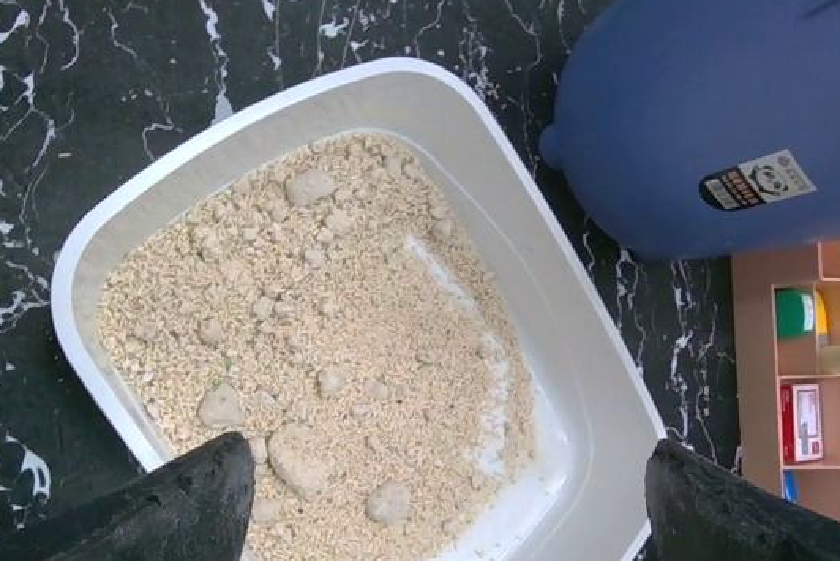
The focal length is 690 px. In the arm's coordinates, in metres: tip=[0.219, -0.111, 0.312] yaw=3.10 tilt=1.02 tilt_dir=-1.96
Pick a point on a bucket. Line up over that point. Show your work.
Bucket: at (807, 111)
Spot straight below the gripper: (207, 417)
Error right in the picture ~ 0.236 m
Error up in the picture ~ 0.153 m
Picture right, in the arm's axes = (cos(yaw), sin(yaw)) = (cos(3.10), sin(3.10)) = (-0.999, 0.042)
Picture up, in the arm's axes = (-sin(yaw), cos(yaw)) = (-0.042, -0.999)
Move = error right * picture right + error up * picture up = 0.236 * (-0.999, 0.042) + 0.153 * (-0.042, -0.999) = (-0.242, -0.143) m
Goal = tip + move = (0.219, -0.111) + (-0.242, -0.143) = (-0.023, -0.254) m
Length of the move = sqrt((-0.242)**2 + (-0.143)**2) = 0.281 m
Lined up before the move (within 0.02 m)? 0.281 >= 0.02, so no
